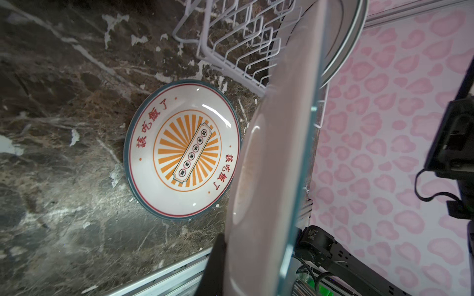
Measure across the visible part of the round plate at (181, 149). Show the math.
True size ≈ 18.8 cm
Edge pixels: (164, 217), (198, 81)
Apparent size = √((198 − 164)² + (217 − 81)²) = 140 px
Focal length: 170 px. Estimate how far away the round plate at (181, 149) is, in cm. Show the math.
Distance = focal length × true size / apparent size = 170 × 18.8 / 140 = 22.8 cm
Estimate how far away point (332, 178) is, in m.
0.748
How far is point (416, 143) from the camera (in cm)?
58.2
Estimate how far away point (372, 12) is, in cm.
64.2
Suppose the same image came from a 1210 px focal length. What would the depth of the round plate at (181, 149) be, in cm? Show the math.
Distance = focal length × true size / apparent size = 1210 × 18.8 / 140 = 162.5 cm
